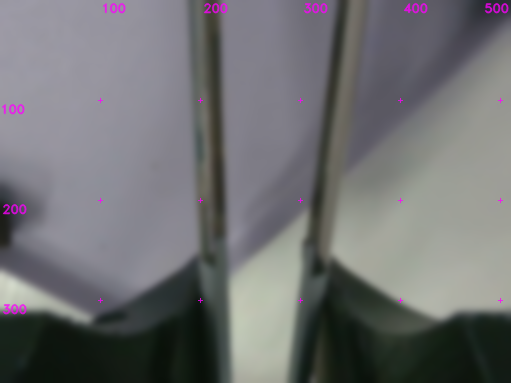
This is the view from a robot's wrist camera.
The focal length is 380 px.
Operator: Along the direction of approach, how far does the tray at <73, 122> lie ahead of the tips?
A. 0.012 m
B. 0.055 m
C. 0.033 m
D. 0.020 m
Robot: C
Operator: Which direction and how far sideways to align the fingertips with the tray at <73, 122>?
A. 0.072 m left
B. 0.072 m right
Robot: A
